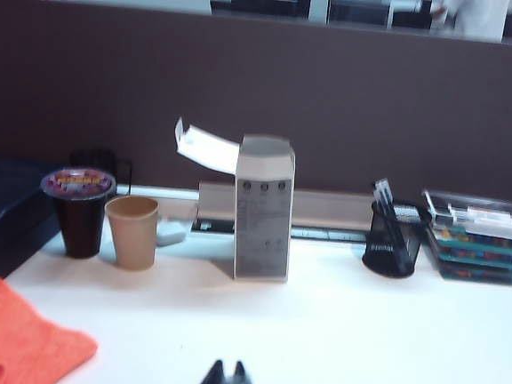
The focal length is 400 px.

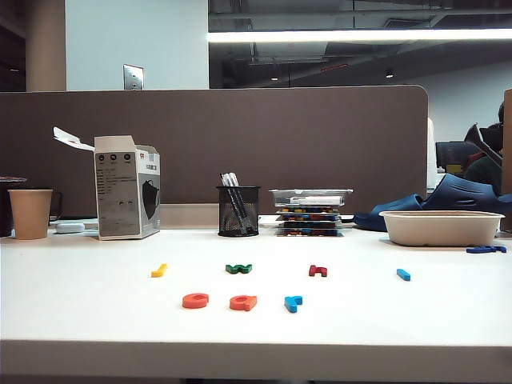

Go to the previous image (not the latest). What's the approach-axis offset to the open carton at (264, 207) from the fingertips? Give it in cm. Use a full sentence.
For the fingertips to be even with the open carton at (264, 207), the arm must advance 41.2 centimetres.
